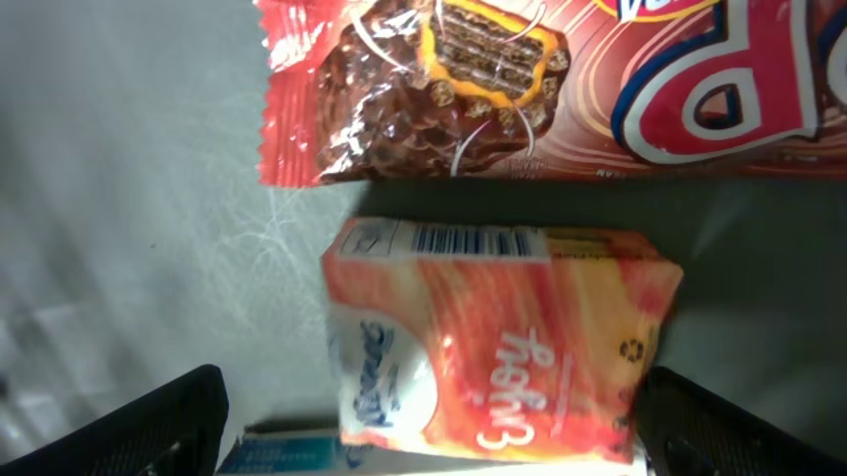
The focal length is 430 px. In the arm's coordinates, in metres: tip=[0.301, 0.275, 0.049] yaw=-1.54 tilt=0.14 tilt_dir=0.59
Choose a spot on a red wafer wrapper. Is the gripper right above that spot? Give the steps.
Red wafer wrapper: at (556, 79)
Where the gripper would land: (422, 390)
Gap right in the picture ≈ 0.025 m
Gap up in the picture ≈ 0.065 m
Picture right, in the arm's axes = (cos(yaw), sin(yaw)) = (cos(-1.54), sin(-1.54)) = (0.031, -1.000)
Picture up, in the arm's axes = (-sin(yaw), cos(yaw)) = (1.000, 0.031)
Move = gap right × picture right + gap up × picture up = 0.025 × (0.031, -1.000) + 0.065 × (1.000, 0.031) = (0.066, -0.023) m
Target = tip + move = (0.301, 0.275) + (0.066, -0.023) = (0.367, 0.252) m
Length of the move = √(0.066² + (-0.023)²) = 0.070 m
Lined up (within 0.02 m)? 0.070 ≥ 0.02, so no
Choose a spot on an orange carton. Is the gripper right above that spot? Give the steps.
Orange carton: at (503, 351)
Where the gripper would land: (422, 390)
Gap right in the picture ≈ 0.017 m
Gap up in the picture ≈ 0.012 m
Picture right, in the arm's axes = (cos(yaw), sin(yaw)) = (cos(-1.54), sin(-1.54)) = (0.031, -1.000)
Picture up, in the arm's axes = (-sin(yaw), cos(yaw)) = (1.000, 0.031)
Move = gap right × picture right + gap up × picture up = 0.017 × (0.031, -1.000) + 0.012 × (1.000, 0.031) = (0.013, -0.017) m
Target = tip + move = (0.301, 0.275) + (0.013, -0.017) = (0.314, 0.258) m
Length of the move = √(0.013² + (-0.017)²) = 0.021 m
Lined up (within 0.02 m)? 0.021 ≥ 0.02, so no
